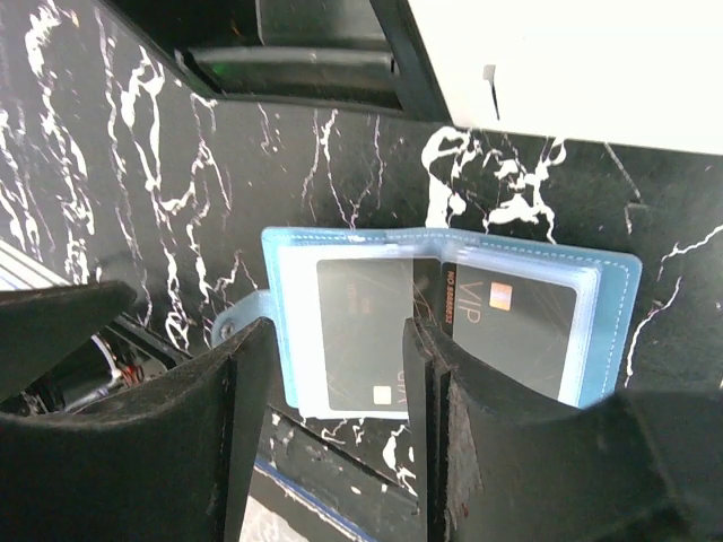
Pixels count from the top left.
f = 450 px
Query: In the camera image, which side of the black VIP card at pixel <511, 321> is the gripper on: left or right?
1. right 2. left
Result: 2
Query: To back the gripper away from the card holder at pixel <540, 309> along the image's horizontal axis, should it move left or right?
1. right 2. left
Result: 2
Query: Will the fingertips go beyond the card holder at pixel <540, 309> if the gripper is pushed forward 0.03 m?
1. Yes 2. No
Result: 1
